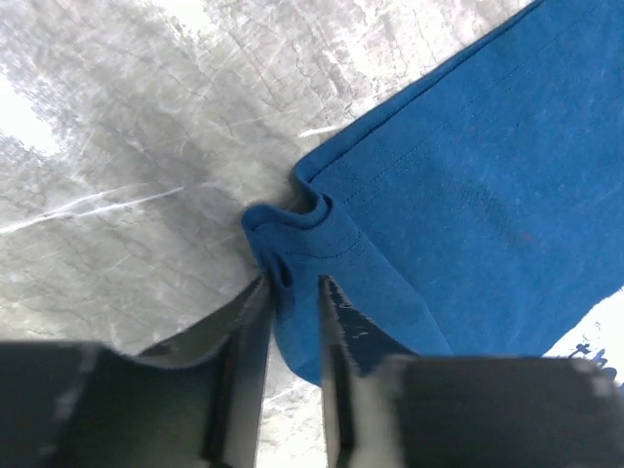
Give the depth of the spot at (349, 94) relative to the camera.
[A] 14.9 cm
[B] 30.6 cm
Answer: A
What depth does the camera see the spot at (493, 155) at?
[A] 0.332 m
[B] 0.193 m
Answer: B
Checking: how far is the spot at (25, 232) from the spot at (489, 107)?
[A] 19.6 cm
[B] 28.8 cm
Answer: A
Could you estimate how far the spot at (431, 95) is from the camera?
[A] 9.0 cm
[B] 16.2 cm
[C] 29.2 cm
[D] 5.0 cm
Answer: B
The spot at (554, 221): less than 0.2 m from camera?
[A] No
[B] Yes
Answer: A
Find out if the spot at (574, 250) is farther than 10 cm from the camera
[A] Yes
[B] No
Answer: A
